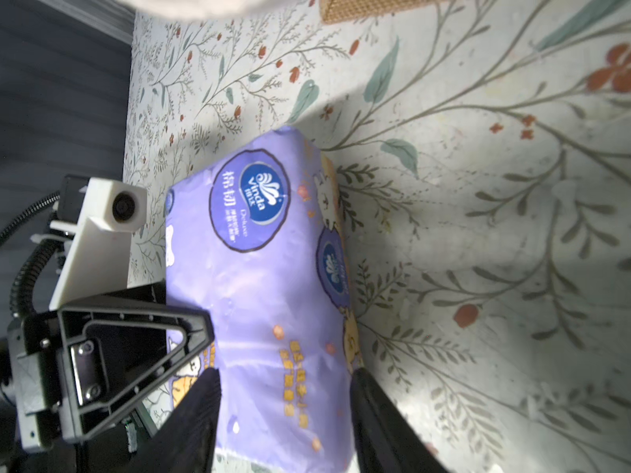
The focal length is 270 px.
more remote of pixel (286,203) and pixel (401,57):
Pixel (401,57).
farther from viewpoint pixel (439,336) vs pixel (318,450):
Pixel (439,336).
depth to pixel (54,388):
12 cm.
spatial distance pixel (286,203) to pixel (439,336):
9 cm.
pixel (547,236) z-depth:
11 cm.
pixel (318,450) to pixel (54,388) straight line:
13 cm.
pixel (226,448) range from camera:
11 cm.
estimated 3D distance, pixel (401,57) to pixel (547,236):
10 cm.
